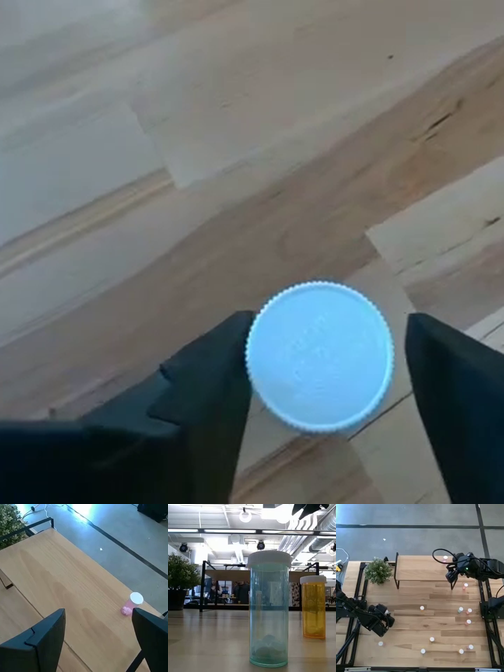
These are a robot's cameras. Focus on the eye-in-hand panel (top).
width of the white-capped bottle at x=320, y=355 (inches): 1.0
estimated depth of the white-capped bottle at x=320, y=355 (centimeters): 8.1
